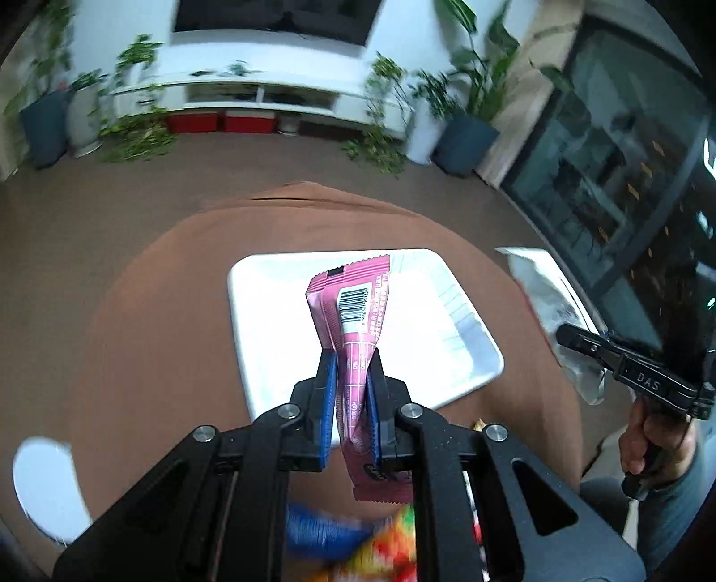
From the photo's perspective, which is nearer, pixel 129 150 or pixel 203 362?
pixel 203 362

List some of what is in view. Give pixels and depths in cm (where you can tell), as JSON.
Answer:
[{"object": "brown cloth", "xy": [157, 314], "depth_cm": 27.7}, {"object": "white tray", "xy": [278, 340], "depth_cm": 30.3}, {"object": "white packet", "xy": [544, 287]}, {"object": "pink snack packet", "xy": [356, 309], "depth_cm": 11.8}]

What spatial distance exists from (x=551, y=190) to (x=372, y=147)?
1807mm

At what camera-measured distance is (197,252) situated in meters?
0.35

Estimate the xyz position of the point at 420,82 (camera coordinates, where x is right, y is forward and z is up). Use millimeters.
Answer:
(559, 1646, 1586)

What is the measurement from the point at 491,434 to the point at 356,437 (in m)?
0.05

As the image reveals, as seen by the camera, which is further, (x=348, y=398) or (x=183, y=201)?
(x=183, y=201)

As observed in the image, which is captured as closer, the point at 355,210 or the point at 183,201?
the point at 355,210

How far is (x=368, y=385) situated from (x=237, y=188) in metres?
1.39

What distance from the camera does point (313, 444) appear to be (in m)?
0.07

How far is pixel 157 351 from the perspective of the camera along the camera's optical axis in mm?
251

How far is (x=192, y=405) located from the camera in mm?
232

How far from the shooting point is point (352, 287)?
127 millimetres

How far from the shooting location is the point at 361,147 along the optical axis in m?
1.83

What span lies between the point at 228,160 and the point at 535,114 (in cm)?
258.7

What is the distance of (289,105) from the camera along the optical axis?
1532 mm

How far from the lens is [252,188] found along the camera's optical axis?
4.201 feet

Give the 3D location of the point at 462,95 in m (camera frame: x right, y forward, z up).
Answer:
(0.969, 1.783, 1.634)
